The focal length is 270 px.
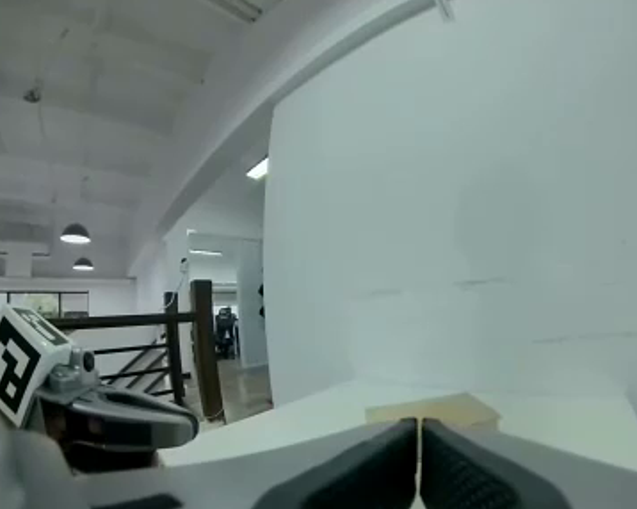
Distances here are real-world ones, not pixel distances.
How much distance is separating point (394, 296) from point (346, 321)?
0.22 meters

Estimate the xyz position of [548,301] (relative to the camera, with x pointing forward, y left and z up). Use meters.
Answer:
(0.437, -0.498, -0.096)

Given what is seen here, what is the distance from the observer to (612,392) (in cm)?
28.8

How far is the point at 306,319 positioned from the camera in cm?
108.1

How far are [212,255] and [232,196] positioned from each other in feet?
3.32

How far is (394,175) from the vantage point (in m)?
0.82

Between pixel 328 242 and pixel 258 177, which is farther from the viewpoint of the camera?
pixel 258 177

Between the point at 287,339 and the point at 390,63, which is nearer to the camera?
the point at 390,63

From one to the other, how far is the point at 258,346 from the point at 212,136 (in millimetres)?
3648

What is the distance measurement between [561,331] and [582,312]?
6.7cm

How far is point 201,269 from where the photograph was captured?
465.6cm

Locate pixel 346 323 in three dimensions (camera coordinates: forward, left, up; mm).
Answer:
(913, -88, -234)

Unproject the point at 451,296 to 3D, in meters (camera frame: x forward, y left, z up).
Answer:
(0.629, -0.337, -0.106)

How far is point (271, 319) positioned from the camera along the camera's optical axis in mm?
1291

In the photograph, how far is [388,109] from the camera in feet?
2.89

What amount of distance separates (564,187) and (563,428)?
52.8 centimetres

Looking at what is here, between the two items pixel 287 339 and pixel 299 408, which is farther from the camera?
pixel 287 339

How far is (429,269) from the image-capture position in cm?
68.8

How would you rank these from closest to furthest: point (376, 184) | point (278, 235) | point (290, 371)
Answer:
point (376, 184), point (290, 371), point (278, 235)

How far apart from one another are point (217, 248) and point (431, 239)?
14.946ft

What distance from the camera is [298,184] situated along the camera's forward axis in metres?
1.22

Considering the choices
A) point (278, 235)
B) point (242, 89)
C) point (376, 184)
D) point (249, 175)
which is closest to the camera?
point (376, 184)

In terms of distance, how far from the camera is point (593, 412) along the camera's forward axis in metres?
0.27
